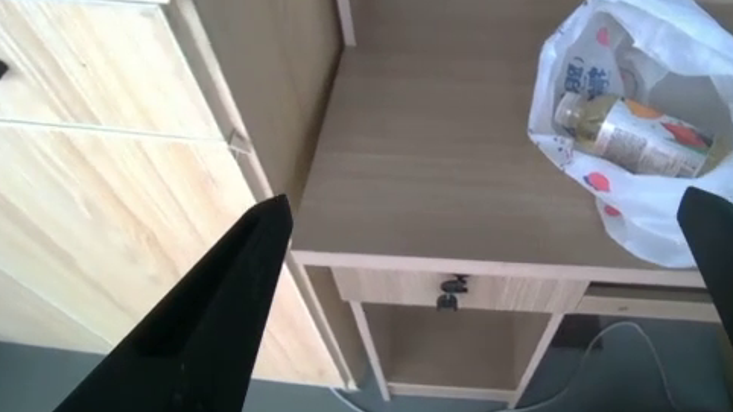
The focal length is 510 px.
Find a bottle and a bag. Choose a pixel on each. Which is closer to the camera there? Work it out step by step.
Bottle: at (627, 134), depth ≈ 53.2 cm
Bag: at (640, 47), depth ≈ 60.1 cm
Compare the depths: 53.2 < 60.1
Answer: bottle
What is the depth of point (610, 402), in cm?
112.6
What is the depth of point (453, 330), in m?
1.098
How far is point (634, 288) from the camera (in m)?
0.588
